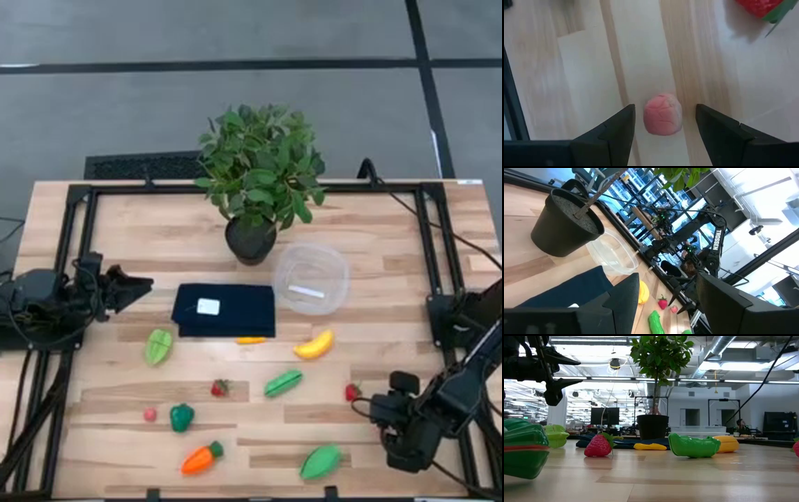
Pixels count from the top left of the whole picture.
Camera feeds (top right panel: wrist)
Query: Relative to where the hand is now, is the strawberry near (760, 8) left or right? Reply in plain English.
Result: To center on the strawberry near (760, 8), the arm must translate right.
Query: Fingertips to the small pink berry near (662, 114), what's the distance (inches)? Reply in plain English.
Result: The straight-line distance between the gripper tips and the small pink berry near (662, 114) is 0.5 inches.
